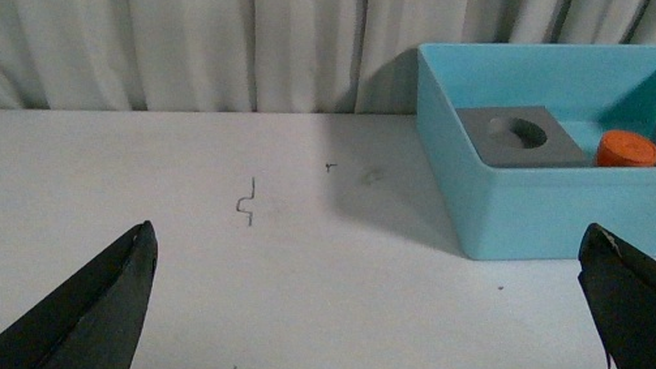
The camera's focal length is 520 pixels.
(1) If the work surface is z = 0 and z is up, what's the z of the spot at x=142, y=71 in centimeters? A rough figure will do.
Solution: Approx. 6 cm
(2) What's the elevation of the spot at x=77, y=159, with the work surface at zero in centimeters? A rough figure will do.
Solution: Approx. 0 cm
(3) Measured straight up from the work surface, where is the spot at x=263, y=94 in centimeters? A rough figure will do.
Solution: Approx. 3 cm
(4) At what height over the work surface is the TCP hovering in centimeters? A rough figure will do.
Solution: Approx. 27 cm
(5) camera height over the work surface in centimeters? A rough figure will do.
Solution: Approx. 34 cm
